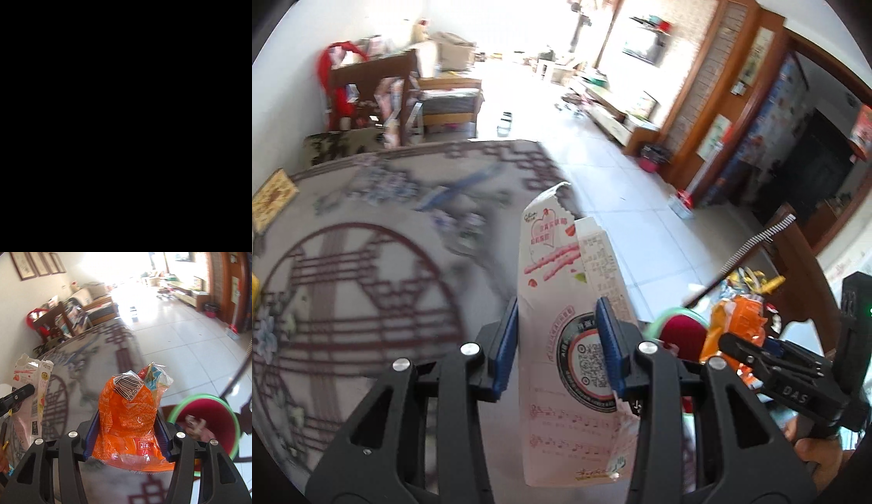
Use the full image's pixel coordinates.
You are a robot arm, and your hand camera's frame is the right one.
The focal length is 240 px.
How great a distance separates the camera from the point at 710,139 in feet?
5.718

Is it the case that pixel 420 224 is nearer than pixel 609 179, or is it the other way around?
pixel 420 224

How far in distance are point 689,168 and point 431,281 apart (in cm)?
241.1

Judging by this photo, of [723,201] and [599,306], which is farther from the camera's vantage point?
[723,201]

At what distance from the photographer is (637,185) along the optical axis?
2076mm

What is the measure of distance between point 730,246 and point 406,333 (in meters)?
2.495

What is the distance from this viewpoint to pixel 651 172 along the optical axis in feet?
7.601

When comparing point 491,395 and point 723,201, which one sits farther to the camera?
point 723,201

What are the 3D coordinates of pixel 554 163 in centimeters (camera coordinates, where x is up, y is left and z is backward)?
(18.4, 1.4, -52.8)

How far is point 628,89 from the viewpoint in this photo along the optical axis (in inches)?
103.67

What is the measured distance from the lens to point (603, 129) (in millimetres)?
2726

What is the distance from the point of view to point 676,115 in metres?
1.996

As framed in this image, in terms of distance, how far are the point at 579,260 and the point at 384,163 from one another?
0.518 meters

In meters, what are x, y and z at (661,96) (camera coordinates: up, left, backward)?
(1.667, -1.153, -2.162)

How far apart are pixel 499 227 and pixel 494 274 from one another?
8.7 cm

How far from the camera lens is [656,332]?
1.306 ft

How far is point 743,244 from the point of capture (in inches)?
80.33
